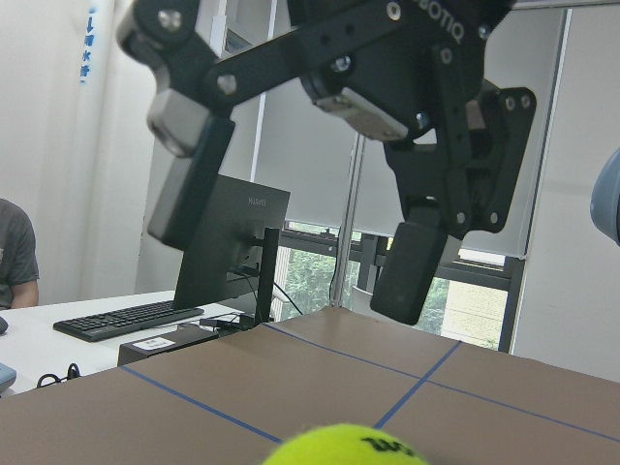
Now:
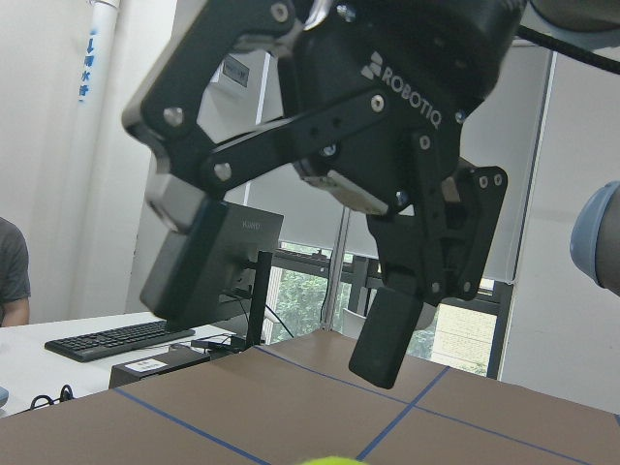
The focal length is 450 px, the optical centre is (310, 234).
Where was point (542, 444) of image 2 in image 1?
[558, 417]
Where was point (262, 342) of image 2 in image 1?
[271, 320]
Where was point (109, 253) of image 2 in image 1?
[117, 235]
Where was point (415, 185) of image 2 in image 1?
[436, 106]
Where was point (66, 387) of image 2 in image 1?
[73, 366]
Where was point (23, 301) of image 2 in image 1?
[32, 284]
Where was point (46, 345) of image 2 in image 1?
[55, 325]
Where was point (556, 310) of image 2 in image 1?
[569, 285]
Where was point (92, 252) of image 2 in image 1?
[100, 235]
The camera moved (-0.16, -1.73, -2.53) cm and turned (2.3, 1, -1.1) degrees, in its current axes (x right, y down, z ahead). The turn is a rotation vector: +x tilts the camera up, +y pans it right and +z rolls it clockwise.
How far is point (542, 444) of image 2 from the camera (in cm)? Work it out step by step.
Same point in image 1: (558, 417)
Lens distortion: small
Corrected for the turn = (558, 417) rotated by (-2.3, -1, 1.1) degrees = (548, 441)
Parallax in x = 548 - 542 = 6 px, too small to triangulate
Estimated depth ≈ 81.3 cm
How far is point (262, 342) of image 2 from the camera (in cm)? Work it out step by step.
Same point in image 1: (271, 320)
Lens distortion: small
Corrected for the turn = (271, 320) rotated by (-2.3, -1, 1.1) degrees = (261, 338)
Parallax in y = 338 - 342 = -4 px, too small to triangulate
Estimated depth ≈ 128.9 cm
